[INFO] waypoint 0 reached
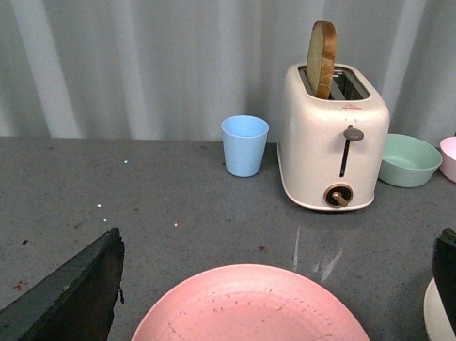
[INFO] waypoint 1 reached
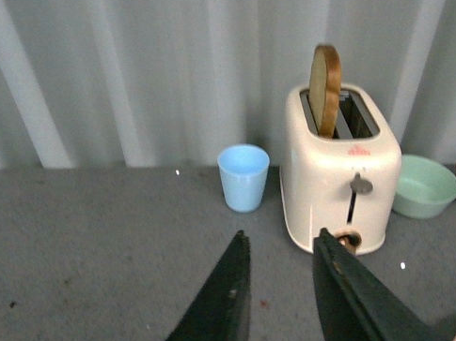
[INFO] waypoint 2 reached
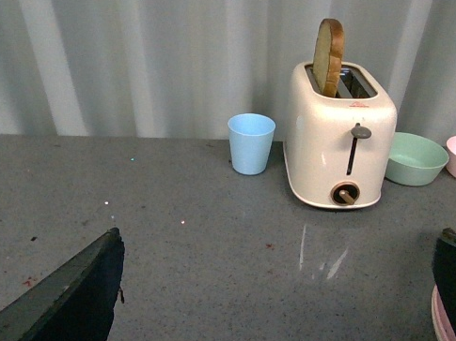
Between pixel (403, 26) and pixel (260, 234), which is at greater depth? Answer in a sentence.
Between pixel (403, 26) and pixel (260, 234), the one lying at greater depth is pixel (403, 26).
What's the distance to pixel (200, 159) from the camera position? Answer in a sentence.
The camera depth at pixel (200, 159) is 0.680 m.
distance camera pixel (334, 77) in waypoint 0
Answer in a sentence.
The distance from the camera to pixel (334, 77) in waypoint 0 comes out to 0.623 m.
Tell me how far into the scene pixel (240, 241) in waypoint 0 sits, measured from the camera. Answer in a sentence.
The distance from the camera to pixel (240, 241) in waypoint 0 comes out to 0.501 m.
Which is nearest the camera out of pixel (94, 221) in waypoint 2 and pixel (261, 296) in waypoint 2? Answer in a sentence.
In the depth comparison of pixel (94, 221) in waypoint 2 and pixel (261, 296) in waypoint 2, the closer one is pixel (261, 296) in waypoint 2.
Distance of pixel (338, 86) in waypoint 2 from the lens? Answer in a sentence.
Looking through the camera, pixel (338, 86) in waypoint 2 is about 0.555 m away.
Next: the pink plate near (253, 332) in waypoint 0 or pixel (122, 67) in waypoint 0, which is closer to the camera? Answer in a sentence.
Comparing how far the pink plate near (253, 332) in waypoint 0 and pixel (122, 67) in waypoint 0 are from the camera, the nearer is the pink plate near (253, 332) in waypoint 0.
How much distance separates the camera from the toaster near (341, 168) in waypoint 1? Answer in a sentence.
The estimated depth of the toaster near (341, 168) in waypoint 1 from the camera is 0.419 m.
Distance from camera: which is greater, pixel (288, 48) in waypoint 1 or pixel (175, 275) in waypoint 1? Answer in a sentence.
Of pixel (288, 48) in waypoint 1 and pixel (175, 275) in waypoint 1, the camera is farther from pixel (288, 48) in waypoint 1.
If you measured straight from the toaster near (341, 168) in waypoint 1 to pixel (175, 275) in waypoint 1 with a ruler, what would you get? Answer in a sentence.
The distance of the toaster near (341, 168) in waypoint 1 from pixel (175, 275) in waypoint 1 is about 0.254 m.
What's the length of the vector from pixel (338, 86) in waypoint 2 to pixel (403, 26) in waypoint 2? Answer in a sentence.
The vector from pixel (338, 86) in waypoint 2 to pixel (403, 26) in waypoint 2 has a length of 0.176 m.
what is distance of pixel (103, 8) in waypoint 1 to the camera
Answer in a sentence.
In camera coordinates, pixel (103, 8) in waypoint 1 has a depth of 0.520 m.
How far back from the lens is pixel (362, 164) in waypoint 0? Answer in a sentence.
Looking through the camera, pixel (362, 164) in waypoint 0 is about 0.492 m away.
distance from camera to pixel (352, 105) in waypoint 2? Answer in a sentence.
Looking through the camera, pixel (352, 105) in waypoint 2 is about 0.477 m away.
